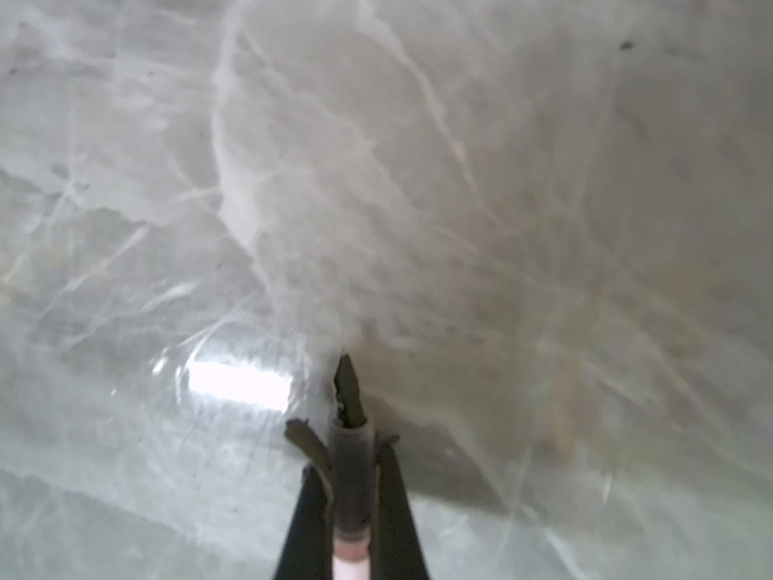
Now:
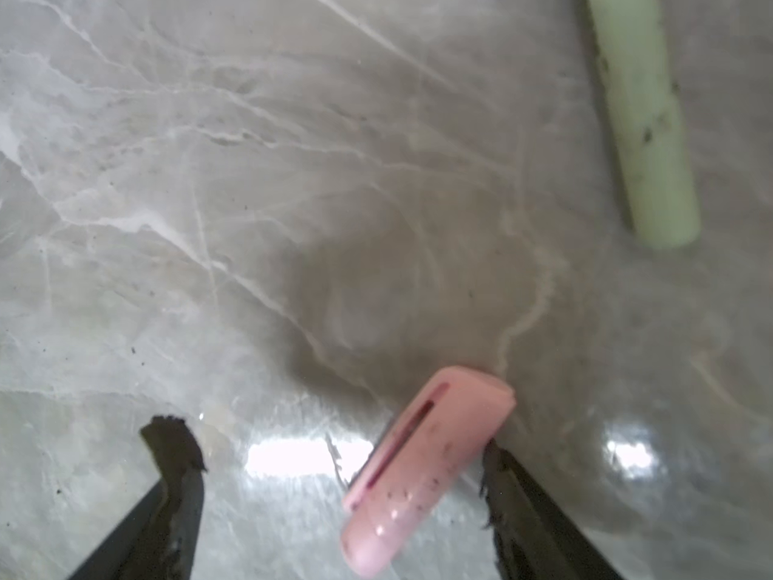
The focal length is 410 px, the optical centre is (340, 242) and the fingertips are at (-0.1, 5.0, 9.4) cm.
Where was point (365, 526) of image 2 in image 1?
out of view
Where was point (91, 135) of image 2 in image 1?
[403, 283]
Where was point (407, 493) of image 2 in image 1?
out of view
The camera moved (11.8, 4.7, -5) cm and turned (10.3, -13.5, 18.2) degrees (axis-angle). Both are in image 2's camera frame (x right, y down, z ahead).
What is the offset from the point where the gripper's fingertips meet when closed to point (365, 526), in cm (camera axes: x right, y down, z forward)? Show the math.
Match in image 1: out of view, so can't triangulate
Depth by eye ≈ 10.5 cm
Right of the camera ≈ 0.6 cm
Down from the camera ≈ 6.8 cm
From the fingertips = (right, down, depth) - fingertips = (0.6, 6.8, 10.5) - (-0.1, 5.0, 9.4) = (0.7, 1.8, 1.1) cm
Is that point where the fingertips would close? no
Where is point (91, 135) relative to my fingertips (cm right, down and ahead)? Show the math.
Match in image 1: (403, 283)
Lens distortion: small
With the camera's turn undone = (403, 283) rotated by (-10.3, 13.5, -18.2) degrees = (533, 324)
Parallax in x = 533 - 91 = 442 px
Pixels from centre = 533 - 340 = 193 px
Depth = (focal length × move right - pixels from centre × move ahead) / parallax = (410 × 11.8 - 193 × (-5)) / 442 = (4838 - (-965)) / 442 = 5803 / 442 = 13.1 cm
Right of the camera ≈ -8.0 cm
Down from the camera ≈ -3.2 cm
From the fingertips = (right, down, depth) - fingertips = (-8.0, -3.2, 13.1) - (-0.1, 5.0, 9.4) = (-7.9, -8.2, 3.7) cm
Is that point where the fingertips would close? no
